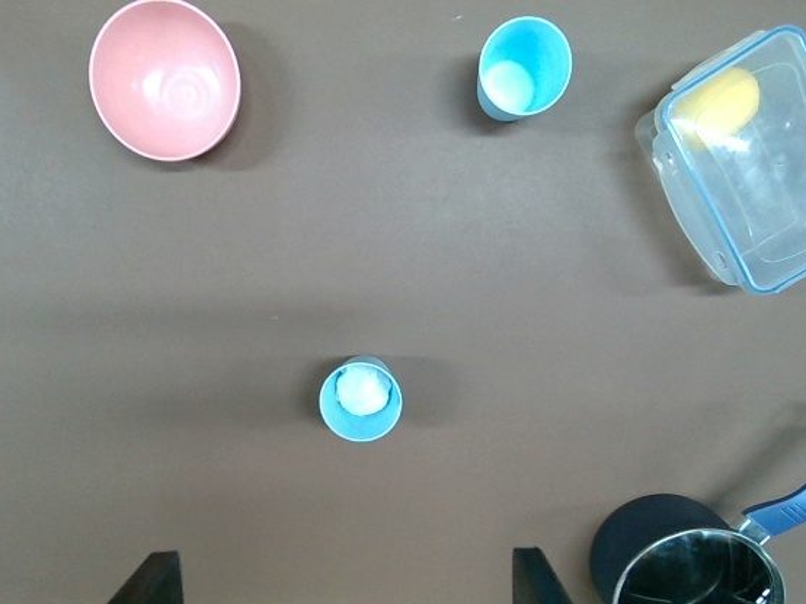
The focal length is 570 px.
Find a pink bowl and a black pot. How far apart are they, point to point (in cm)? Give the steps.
Pink bowl: at (166, 80), depth ≈ 52.9 cm
Black pot: at (688, 584), depth ≈ 59.8 cm
Difference in the image plane ≈ 73.4 cm
Depth difference = 59.8 − 52.9 = 6.9 cm
Straight-line distance = √(difference in the image plane² + depth difference²) = √(73.4² + 6.9²) = 73.7 cm
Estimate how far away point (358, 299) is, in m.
0.58
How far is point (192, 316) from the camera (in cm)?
58.9
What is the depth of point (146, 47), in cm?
51.1
